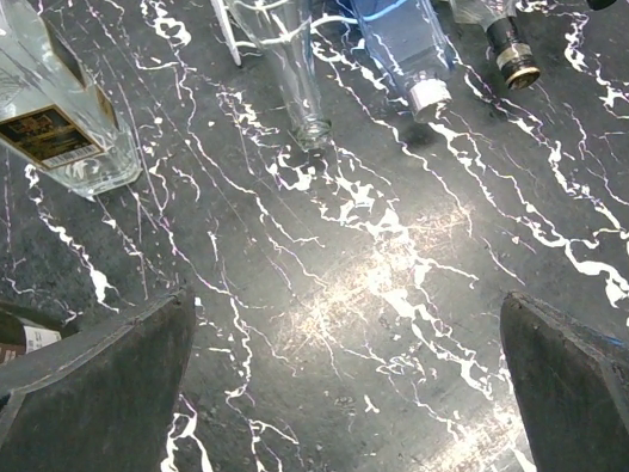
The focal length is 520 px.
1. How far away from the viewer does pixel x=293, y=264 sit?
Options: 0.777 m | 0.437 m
0.437 m
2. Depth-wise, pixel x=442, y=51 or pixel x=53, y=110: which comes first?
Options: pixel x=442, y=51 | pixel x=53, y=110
pixel x=53, y=110
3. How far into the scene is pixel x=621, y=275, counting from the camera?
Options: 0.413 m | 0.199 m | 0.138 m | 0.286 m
0.413 m
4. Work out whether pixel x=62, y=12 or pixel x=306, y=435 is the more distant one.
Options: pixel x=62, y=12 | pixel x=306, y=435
pixel x=62, y=12
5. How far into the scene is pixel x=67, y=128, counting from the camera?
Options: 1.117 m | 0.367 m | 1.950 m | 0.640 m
0.367 m
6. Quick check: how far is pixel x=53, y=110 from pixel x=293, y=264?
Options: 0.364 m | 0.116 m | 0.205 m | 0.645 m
0.205 m
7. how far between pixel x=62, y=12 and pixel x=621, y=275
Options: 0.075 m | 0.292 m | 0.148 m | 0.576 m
0.576 m
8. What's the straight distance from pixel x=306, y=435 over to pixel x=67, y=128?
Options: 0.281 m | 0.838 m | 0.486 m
0.281 m
